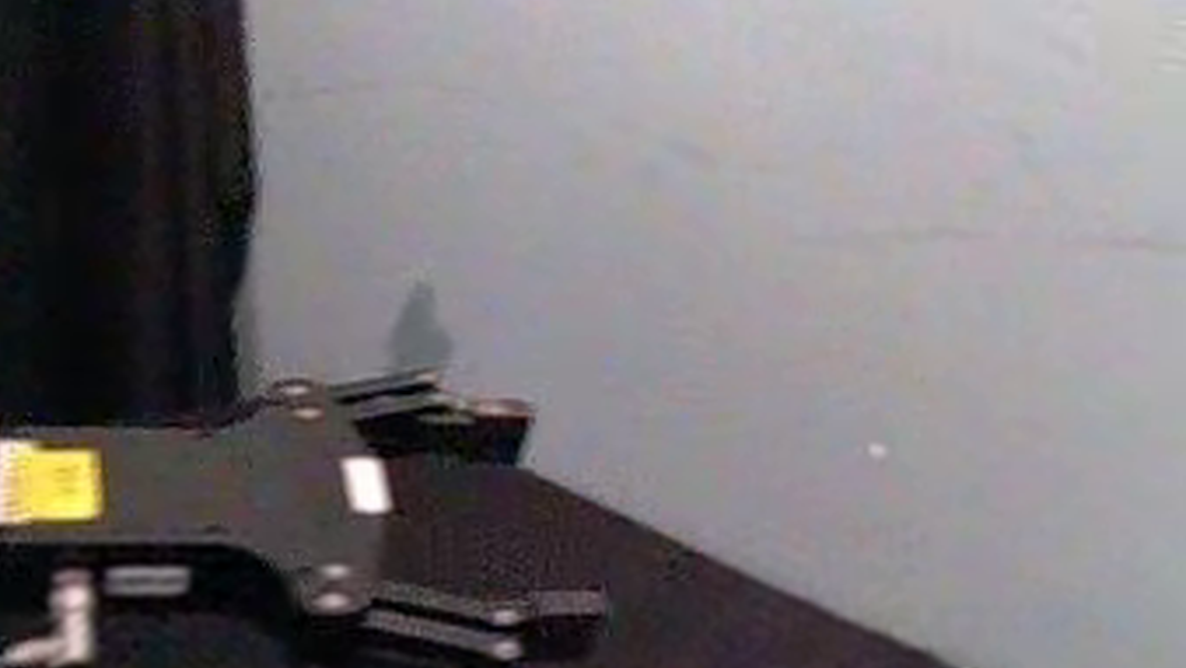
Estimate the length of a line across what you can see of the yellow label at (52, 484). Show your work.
Real span: about 2.1 cm
Edge pixels: (8, 484), (99, 484)
Span in the image = 99 - 8 = 91 px
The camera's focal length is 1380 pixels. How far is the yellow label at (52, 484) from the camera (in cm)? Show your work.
Depth = focal length * real span / span in the image = 1380 * 2.1 / 91 = 31.8 cm
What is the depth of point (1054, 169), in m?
0.484
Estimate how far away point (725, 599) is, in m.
0.604
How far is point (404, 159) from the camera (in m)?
0.809
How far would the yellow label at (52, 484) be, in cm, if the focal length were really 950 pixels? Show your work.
Depth = focal length * real span / span in the image = 950 * 2.1 / 91 = 21.9 cm
